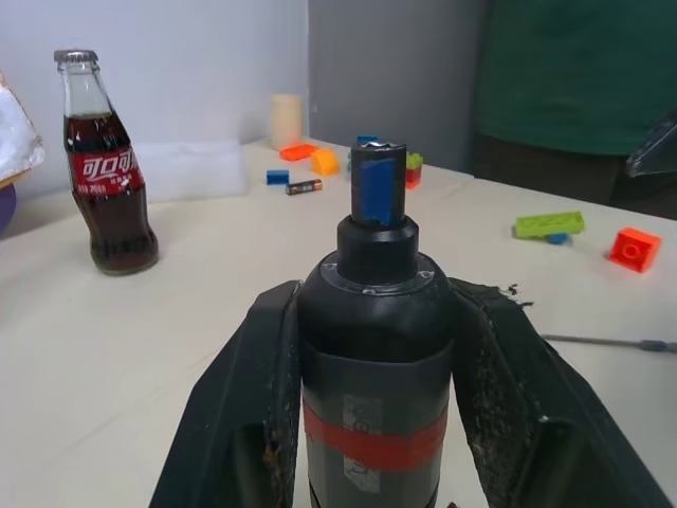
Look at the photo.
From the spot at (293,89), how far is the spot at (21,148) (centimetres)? Approximately 54.9 cm.
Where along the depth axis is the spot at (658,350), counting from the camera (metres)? Approximately 0.286 m.
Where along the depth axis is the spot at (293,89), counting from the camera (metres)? Approximately 0.850 m.
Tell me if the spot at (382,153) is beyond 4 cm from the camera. Yes.
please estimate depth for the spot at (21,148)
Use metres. Approximately 0.406 m.
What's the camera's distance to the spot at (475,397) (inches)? Approximately 3.0 in.
